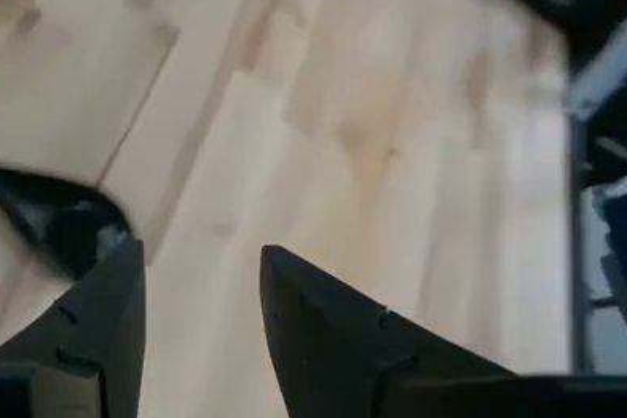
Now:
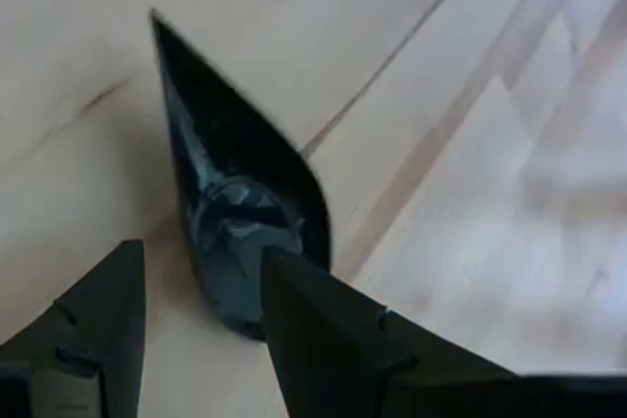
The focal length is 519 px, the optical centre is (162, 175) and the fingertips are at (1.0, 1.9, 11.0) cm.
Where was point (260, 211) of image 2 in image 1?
[85, 216]
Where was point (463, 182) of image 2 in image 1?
[233, 143]
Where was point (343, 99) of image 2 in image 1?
[117, 138]
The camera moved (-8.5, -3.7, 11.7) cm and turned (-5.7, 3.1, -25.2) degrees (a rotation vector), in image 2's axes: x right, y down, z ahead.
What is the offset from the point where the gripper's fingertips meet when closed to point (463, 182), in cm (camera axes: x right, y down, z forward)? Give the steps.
Match in image 1: (233, 143)
Lens distortion: small
Corrected for the turn = (233, 143) rotated by (5.7, -3.1, 25.2) degrees = (224, 120)
Parallax in x = 224 - 463 = -239 px
Pixels from centre = 224 - 162 = 62 px
Depth = (focal length * move right - pixels from centre * move ahead) / parallax = (519 * (-8.5) - 62 * 11.7) / (-239) = (-4411.5 - 725.4) / (-239) = -5136.9 / (-239) = 21.5 cm
Right of the camera = (x - centre x) * depth / focal length = (463 - 162) * 21.5 / 519 = 12.5 cm
Down from the camera = (y - centre y) * depth / focal length = (182 - 175) * 21.5 / 519 = 0.3 cm
From the fingertips = (right, down, depth) - fingertips = (12.5, 0.3, 21.5) - (1.0, 1.9, 11.0) = (11.5, -1.6, 10.5) cm
Is that point where the fingertips would close? no
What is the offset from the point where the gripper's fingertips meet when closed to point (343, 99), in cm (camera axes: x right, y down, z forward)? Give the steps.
Match in image 1: (117, 138)
Lens distortion: small
Corrected for the turn = (117, 138) rotated by (5.7, -3.1, 25.2) degrees = (120, 65)
Parallax in x = 120 - 343 = -223 px
Pixels from centre = 120 - 162 = -42 px
Depth = (focal length * move right - pixels from centre * move ahead) / parallax = (519 * (-8.5) - (-42) * 11.7) / (-223) = (-4411.5 - (-491.4)) / (-223) = -3920.1 / (-223) = 17.6 cm
Right of the camera = (x - centre x) * depth / focal length = (343 - 162) * 17.6 / 519 = 6.1 cm
Down from the camera = (y - centre y) * depth / focal length = (99 - 175) * 17.6 / 519 = -2.6 cm
From the fingertips = (right, down, depth) - fingertips = (6.1, -2.6, 17.6) - (1.0, 1.9, 11.0) = (5.1, -4.5, 6.6) cm
Is that point where the fingertips would close? no
